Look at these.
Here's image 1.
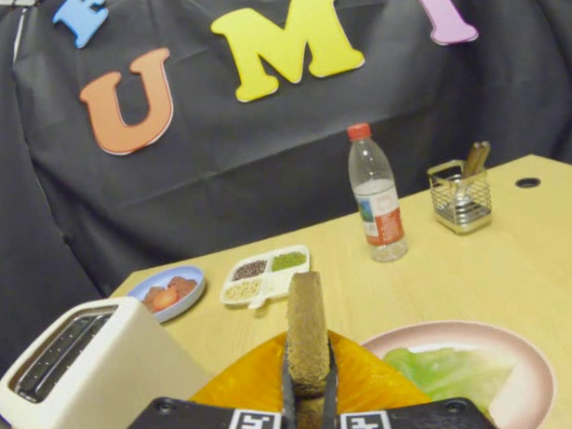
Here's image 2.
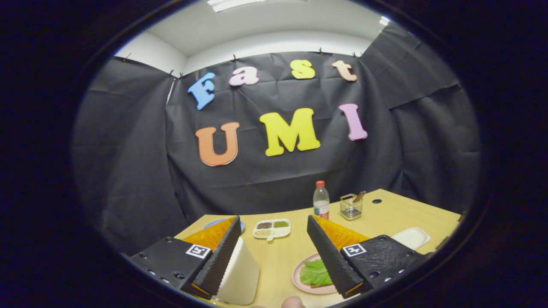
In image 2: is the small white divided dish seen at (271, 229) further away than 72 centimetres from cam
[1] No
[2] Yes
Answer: [1]
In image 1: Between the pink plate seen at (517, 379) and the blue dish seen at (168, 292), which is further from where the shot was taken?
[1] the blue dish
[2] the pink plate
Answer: [1]
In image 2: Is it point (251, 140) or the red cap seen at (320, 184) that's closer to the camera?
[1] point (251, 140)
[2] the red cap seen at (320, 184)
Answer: [2]
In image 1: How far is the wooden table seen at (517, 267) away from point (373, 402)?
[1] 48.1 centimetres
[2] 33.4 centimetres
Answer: [2]
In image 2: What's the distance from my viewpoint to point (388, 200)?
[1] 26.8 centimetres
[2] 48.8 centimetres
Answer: [2]
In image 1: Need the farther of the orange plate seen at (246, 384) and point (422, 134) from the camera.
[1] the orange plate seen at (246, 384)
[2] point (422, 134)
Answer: [2]
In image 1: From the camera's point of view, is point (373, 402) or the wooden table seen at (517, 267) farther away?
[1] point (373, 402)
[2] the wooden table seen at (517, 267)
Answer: [2]
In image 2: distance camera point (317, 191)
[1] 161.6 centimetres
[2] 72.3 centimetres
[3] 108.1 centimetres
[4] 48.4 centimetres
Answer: [4]
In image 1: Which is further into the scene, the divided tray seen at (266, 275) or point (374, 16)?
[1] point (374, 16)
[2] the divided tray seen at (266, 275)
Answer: [1]
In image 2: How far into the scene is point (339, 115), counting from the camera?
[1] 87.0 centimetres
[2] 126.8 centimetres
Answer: [1]
